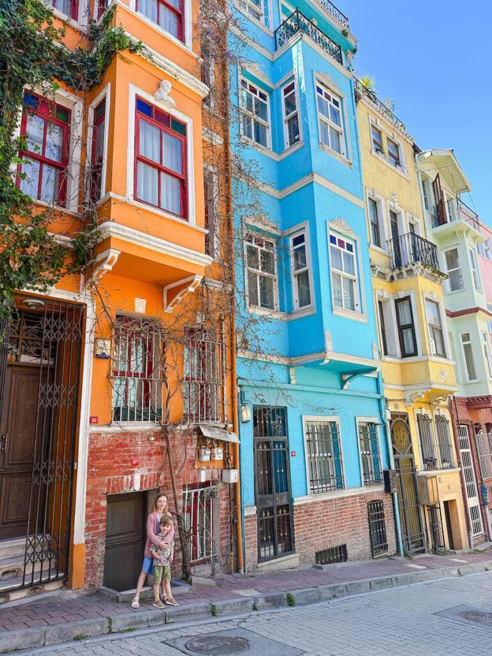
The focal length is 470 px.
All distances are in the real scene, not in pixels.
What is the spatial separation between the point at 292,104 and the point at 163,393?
8.90 metres

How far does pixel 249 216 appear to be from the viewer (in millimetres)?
11188

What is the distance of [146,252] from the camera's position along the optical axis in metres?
7.62

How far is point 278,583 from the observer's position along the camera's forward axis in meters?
8.41

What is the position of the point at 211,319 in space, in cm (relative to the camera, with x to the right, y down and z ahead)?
(-71, -18, 959)

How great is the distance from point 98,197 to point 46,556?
5565mm

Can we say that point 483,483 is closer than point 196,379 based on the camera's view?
No

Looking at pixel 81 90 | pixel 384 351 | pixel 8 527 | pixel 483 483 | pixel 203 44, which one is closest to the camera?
pixel 8 527

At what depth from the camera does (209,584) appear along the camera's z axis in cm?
786

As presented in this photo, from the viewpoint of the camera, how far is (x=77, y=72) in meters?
8.21

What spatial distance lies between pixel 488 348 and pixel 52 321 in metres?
17.6

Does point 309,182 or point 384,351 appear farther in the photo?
point 384,351

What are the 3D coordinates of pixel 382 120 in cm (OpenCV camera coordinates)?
(495, -754, 1706)

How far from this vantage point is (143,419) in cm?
809

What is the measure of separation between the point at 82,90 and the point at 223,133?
3726mm

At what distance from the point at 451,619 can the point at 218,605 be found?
3544 mm

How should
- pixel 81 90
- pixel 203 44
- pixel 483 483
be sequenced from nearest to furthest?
pixel 81 90
pixel 203 44
pixel 483 483

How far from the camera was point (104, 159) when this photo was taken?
25.4 ft

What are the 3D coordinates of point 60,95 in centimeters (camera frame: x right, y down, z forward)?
(-321, -404, 813)

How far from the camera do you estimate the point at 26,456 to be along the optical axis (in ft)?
24.1

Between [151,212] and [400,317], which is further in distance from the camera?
[400,317]

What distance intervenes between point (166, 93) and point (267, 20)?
23.7ft

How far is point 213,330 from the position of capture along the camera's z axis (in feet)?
31.6
